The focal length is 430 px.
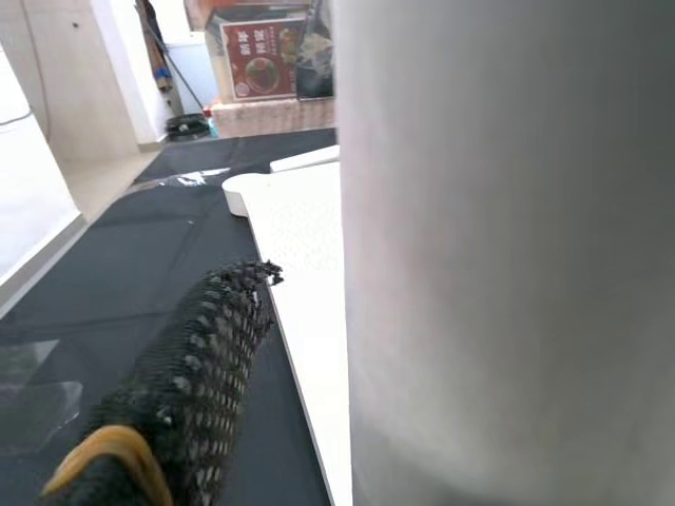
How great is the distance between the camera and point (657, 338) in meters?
0.044

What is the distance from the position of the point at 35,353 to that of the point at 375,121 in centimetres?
39.0

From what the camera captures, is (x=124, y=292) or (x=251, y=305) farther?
(x=124, y=292)

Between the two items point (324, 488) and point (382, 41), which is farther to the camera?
point (324, 488)

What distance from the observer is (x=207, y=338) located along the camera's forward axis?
0.232 ft

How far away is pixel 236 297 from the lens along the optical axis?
3.22 inches

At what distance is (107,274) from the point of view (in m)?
0.427

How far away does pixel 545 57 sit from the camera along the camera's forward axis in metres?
0.034

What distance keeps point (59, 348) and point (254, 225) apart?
0.683 ft

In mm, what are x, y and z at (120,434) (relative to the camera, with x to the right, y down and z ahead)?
(-33, 27, 61)

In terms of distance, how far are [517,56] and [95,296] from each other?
1.444 ft

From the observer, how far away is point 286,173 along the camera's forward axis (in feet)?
1.807

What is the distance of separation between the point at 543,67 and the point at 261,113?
3.794ft

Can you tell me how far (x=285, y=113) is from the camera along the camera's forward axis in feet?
3.659

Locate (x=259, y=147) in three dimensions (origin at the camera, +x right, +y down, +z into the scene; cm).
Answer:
(-14.5, -18.6, 75.8)

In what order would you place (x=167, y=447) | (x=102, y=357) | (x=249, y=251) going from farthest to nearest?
1. (x=249, y=251)
2. (x=102, y=357)
3. (x=167, y=447)

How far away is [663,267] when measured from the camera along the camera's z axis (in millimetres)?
38

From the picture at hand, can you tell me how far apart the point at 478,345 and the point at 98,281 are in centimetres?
45.2

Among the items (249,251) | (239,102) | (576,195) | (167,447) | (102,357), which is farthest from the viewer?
(239,102)

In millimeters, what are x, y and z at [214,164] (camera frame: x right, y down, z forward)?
(-209, -141, 696)

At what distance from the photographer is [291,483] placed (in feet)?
0.731

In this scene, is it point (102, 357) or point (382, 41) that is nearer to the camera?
point (382, 41)

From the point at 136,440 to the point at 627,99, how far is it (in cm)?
7.2
